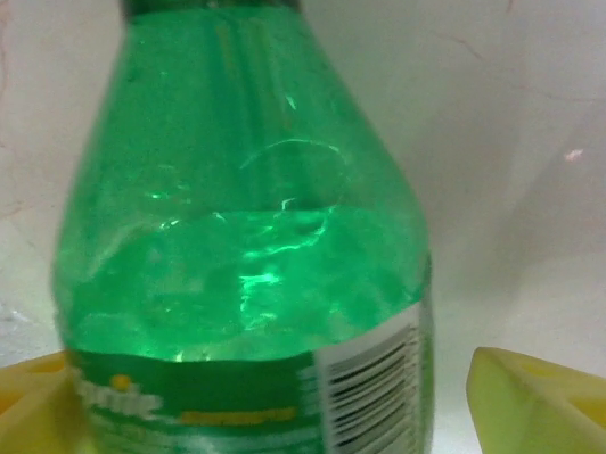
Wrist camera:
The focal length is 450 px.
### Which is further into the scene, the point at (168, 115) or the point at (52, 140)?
The point at (52, 140)

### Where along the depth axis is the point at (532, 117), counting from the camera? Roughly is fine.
0.09 m

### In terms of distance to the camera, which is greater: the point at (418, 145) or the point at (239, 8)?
The point at (418, 145)

